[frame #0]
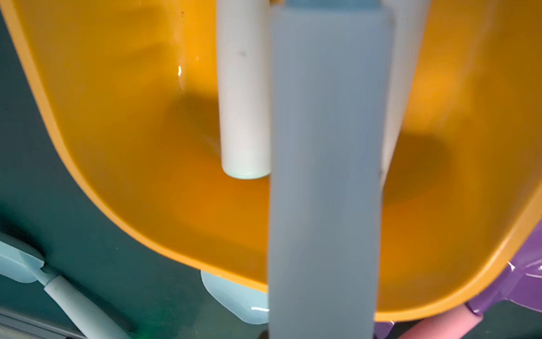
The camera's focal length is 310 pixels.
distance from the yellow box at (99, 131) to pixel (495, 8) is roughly 0.15 metres
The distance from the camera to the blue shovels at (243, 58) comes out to 0.12 metres.
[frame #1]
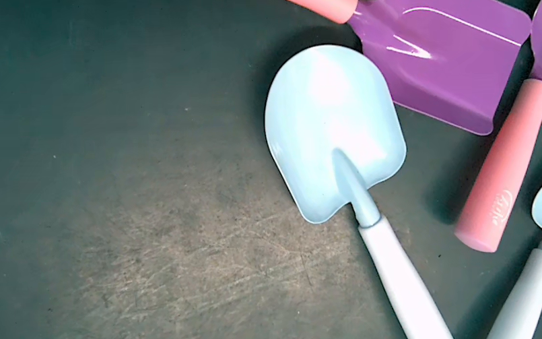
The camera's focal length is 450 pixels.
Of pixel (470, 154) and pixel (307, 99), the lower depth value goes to pixel (307, 99).
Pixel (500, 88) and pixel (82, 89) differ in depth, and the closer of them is pixel (82, 89).
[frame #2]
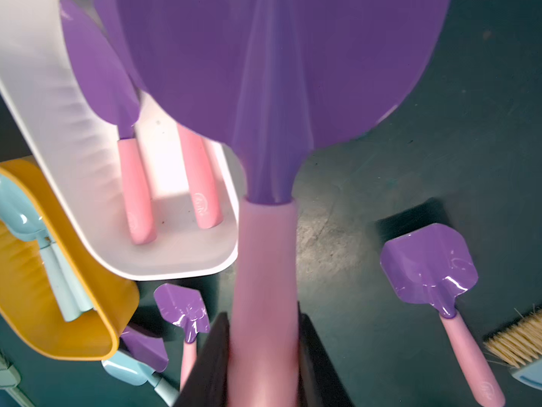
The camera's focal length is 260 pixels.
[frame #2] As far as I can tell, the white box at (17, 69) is 0.18 metres from the camera.
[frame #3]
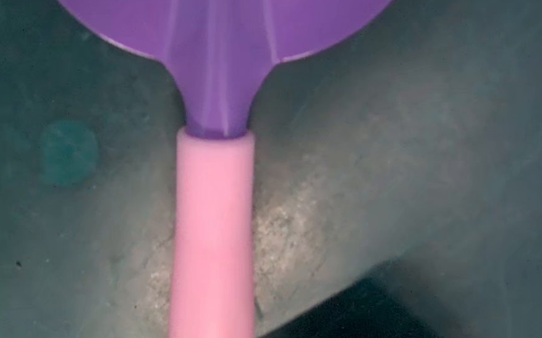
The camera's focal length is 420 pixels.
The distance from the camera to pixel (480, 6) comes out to 0.09 metres.
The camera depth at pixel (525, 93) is 0.10 metres.
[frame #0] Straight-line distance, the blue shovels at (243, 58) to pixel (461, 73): 0.09 metres.
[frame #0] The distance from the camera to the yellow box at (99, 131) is 0.13 metres.
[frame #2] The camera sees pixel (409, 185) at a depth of 0.23 metres.
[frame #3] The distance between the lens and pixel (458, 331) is 0.14 metres.
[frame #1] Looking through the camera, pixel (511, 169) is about 0.26 metres away.
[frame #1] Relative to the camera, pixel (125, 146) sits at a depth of 0.23 metres.
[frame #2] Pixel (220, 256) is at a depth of 0.22 metres.
